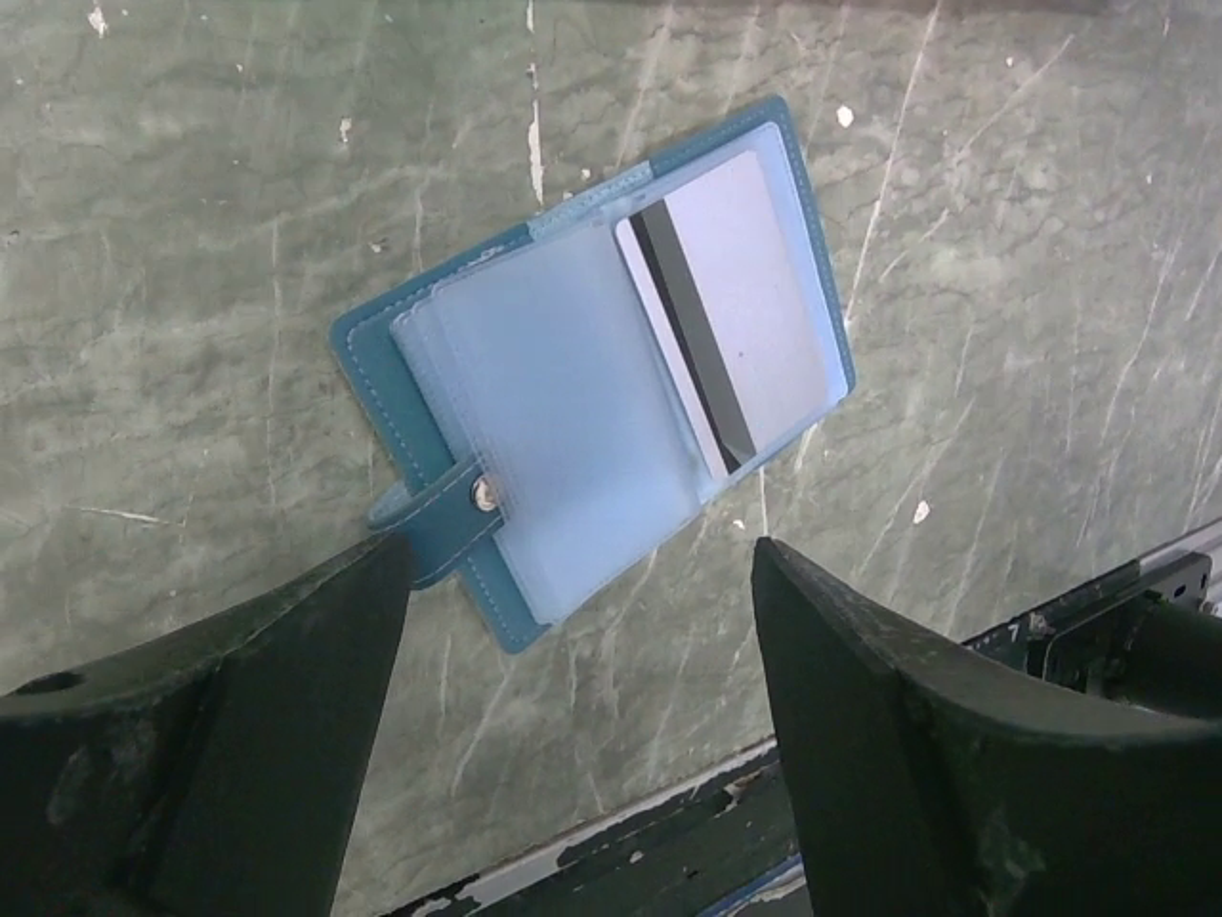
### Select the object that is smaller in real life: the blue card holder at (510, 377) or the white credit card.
white credit card

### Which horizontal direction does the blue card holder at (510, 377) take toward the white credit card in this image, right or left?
right

